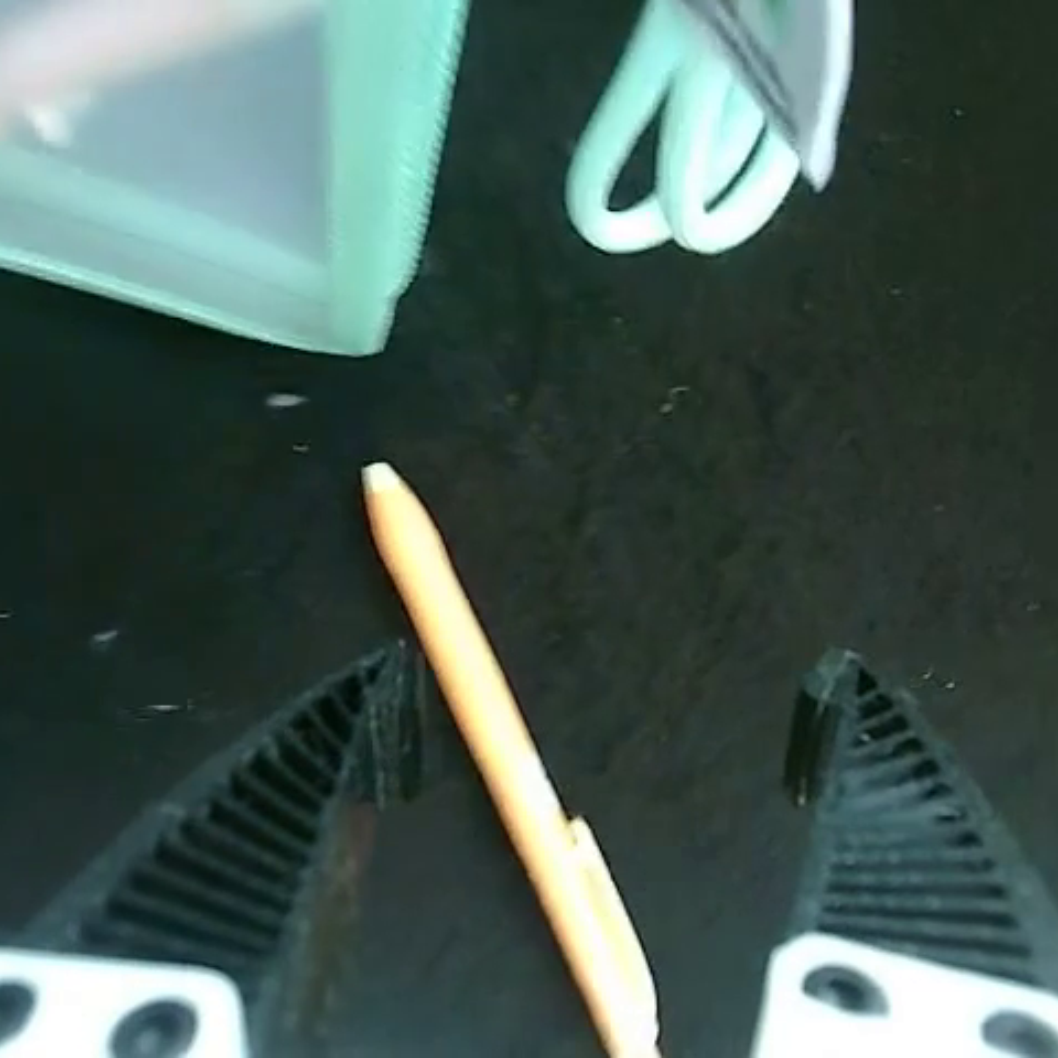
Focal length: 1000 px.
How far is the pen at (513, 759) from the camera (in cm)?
21.7
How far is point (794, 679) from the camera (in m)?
0.248
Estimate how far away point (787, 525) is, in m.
0.254
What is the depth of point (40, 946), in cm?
8.3
